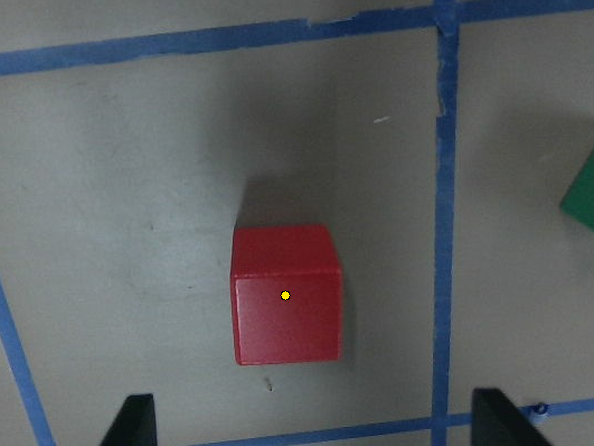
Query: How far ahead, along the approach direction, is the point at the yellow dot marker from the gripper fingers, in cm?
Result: 6.3 centimeters
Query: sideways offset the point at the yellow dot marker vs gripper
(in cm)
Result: 0.6 centimeters left
